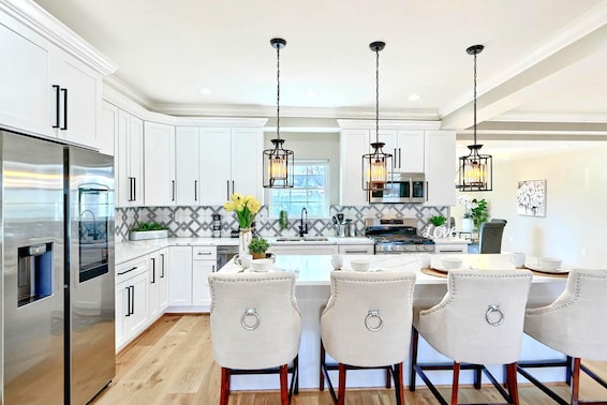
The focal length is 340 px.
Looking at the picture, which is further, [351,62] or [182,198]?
[182,198]

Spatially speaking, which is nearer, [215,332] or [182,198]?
[215,332]

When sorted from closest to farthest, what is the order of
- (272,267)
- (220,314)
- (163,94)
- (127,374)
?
(220,314) → (272,267) → (127,374) → (163,94)

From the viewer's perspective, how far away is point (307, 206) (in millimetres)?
5188

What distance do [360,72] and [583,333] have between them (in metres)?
2.70

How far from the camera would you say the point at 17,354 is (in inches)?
68.5

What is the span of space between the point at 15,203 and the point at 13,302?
49cm

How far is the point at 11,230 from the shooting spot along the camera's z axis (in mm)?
1691

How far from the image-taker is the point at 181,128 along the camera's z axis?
4.53 meters

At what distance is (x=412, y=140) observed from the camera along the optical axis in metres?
4.73

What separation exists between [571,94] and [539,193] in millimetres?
4990

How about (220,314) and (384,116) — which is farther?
(384,116)

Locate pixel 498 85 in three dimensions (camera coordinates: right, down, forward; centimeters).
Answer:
(200, -121, 348)

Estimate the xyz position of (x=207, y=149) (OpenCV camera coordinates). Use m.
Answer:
(-1.27, -0.71, 4.55)

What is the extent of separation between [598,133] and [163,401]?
254 inches

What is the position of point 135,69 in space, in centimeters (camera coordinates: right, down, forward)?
(-164, -130, 335)

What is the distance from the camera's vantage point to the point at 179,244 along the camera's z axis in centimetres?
422

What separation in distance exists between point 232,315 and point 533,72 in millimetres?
3175

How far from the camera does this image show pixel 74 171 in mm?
2103

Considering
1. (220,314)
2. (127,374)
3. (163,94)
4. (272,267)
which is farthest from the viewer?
(163,94)

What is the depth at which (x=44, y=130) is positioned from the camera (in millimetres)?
1979

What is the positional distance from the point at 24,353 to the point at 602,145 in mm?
8893

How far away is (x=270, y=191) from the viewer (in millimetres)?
5115
